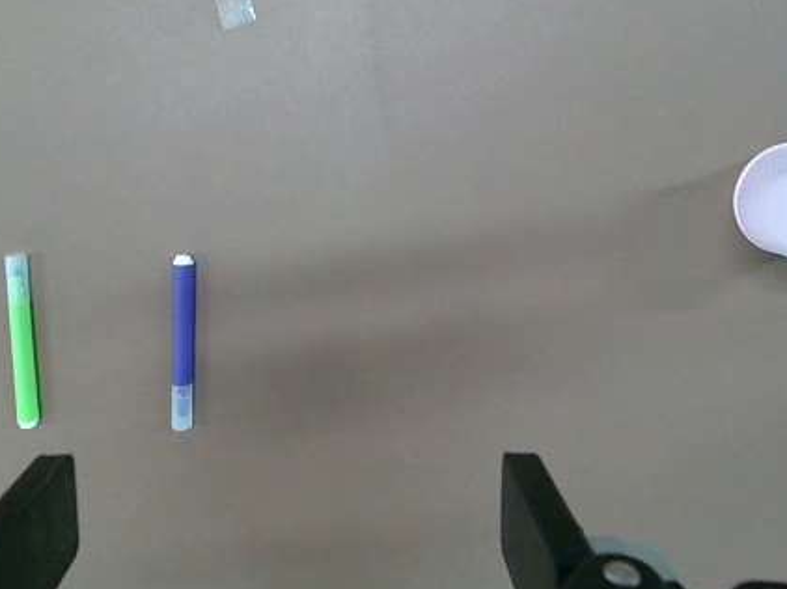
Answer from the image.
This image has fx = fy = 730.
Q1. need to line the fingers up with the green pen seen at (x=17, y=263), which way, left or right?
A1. left

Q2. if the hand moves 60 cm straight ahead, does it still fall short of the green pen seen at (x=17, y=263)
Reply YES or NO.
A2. NO.

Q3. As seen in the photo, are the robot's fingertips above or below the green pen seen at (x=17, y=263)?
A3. Below.

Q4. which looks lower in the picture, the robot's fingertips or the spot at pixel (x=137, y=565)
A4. The spot at pixel (x=137, y=565).

